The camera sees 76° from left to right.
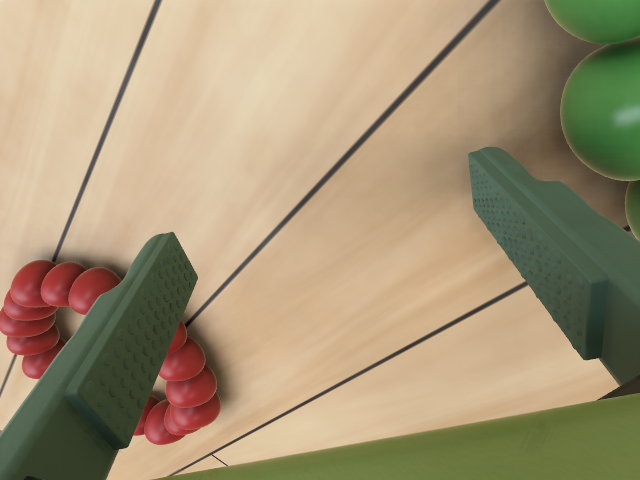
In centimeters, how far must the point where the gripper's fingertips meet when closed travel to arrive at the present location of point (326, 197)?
3.2

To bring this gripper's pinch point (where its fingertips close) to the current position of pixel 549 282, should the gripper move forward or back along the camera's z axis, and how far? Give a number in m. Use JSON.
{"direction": "back", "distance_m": 0.054}

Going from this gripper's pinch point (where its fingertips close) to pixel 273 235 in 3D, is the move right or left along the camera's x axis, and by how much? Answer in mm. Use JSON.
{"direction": "left", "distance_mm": 23}

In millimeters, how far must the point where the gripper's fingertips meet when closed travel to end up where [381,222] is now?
38

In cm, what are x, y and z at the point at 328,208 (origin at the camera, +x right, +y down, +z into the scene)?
(0.4, -1.4, 17.9)

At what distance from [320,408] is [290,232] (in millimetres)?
133

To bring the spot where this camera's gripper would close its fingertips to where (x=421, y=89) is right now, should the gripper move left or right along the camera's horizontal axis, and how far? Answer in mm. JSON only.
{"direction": "right", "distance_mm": 34}

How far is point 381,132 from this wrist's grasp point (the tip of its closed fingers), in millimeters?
41

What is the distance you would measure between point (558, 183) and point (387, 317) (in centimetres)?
11.7

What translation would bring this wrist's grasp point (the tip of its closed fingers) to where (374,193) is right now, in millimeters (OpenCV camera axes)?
(22, -12, 22)

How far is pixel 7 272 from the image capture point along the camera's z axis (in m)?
0.287

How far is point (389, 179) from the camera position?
163 mm

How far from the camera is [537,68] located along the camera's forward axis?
12.8cm

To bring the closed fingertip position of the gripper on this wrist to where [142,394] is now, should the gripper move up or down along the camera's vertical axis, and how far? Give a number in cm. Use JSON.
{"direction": "down", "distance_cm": 4.8}

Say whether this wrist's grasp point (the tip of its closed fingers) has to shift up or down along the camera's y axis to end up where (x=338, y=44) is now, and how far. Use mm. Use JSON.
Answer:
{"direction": "up", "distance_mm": 60}

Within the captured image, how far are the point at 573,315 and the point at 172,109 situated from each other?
0.535ft

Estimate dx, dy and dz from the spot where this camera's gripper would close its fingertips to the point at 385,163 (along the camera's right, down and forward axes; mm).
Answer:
(25, -23, 14)

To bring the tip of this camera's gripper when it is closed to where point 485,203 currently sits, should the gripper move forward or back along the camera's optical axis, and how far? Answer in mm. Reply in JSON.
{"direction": "back", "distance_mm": 21}

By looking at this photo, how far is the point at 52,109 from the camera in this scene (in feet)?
0.640

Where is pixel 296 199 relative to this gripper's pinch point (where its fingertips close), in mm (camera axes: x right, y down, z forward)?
(-11, -11, 35)
